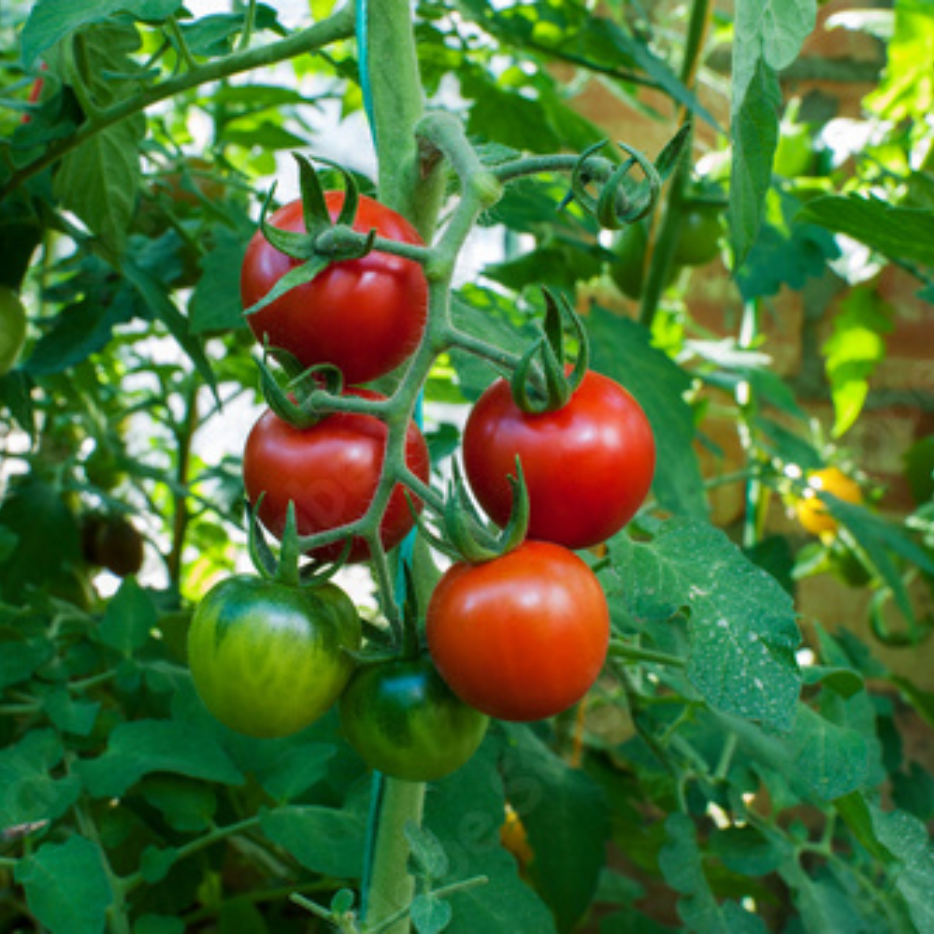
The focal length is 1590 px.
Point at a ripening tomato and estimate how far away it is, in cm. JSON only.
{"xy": [562, 461], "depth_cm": 40.7}
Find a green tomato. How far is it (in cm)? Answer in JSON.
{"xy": [273, 652], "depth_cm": 40.8}
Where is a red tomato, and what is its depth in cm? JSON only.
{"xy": [340, 298], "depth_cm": 41.2}
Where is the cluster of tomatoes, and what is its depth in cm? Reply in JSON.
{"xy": [335, 483], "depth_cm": 42.1}
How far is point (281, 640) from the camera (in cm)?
40.9
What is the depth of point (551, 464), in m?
0.407
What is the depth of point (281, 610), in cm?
41.0
